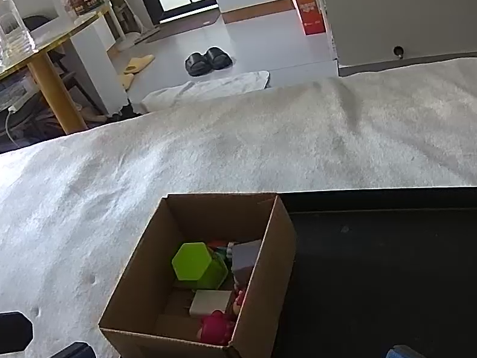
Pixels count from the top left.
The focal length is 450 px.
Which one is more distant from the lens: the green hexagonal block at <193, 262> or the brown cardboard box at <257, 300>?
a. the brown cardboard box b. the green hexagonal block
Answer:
b. the green hexagonal block
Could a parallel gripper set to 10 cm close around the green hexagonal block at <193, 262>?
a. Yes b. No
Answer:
a. Yes
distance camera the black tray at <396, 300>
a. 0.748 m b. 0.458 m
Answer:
b. 0.458 m
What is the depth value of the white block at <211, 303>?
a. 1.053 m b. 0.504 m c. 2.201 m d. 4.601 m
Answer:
b. 0.504 m
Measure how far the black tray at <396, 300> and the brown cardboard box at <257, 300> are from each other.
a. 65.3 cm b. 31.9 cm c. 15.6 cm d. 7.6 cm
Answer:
c. 15.6 cm
